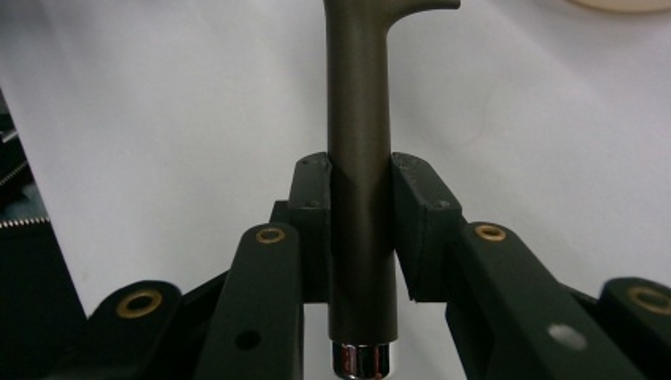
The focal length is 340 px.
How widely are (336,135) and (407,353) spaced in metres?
0.093

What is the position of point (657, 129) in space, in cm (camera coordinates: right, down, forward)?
(13.8, -2.6, 14.5)

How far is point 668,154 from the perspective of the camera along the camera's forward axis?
0.464 ft

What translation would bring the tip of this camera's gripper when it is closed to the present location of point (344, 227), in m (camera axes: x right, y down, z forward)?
(-0.006, 0.001, -0.026)

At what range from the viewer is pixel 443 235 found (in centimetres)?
7.1

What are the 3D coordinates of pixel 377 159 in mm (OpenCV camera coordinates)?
(11, -8, 88)

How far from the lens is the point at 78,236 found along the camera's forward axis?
0.177 m

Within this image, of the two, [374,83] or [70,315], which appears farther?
[70,315]

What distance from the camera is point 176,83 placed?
0.646 ft

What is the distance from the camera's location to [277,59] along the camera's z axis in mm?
189

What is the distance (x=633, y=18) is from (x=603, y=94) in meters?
0.045

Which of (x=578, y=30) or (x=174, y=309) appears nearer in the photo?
(x=174, y=309)

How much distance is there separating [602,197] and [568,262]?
1.24 inches

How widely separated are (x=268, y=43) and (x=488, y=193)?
5.58 inches

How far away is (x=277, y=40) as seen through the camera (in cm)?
19.3

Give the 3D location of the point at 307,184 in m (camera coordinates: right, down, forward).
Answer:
(-0.006, -0.002, 0.082)

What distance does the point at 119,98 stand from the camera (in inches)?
7.92

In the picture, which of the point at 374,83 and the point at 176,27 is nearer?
the point at 374,83

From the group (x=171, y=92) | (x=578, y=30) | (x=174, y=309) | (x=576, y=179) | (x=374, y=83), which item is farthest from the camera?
(x=171, y=92)

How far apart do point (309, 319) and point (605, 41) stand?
0.611ft

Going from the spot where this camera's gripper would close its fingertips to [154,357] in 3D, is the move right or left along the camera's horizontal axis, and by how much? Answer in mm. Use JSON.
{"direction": "left", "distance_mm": 34}

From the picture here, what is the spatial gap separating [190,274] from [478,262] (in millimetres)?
138

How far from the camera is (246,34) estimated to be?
0.199 meters

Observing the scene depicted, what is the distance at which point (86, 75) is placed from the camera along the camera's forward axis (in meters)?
0.212

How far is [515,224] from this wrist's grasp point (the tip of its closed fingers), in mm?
73

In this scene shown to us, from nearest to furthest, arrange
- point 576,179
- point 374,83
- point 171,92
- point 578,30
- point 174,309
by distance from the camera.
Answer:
point 174,309 < point 374,83 < point 576,179 < point 578,30 < point 171,92

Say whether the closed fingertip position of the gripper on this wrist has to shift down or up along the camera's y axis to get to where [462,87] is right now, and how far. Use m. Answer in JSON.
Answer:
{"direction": "up", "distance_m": 0.058}
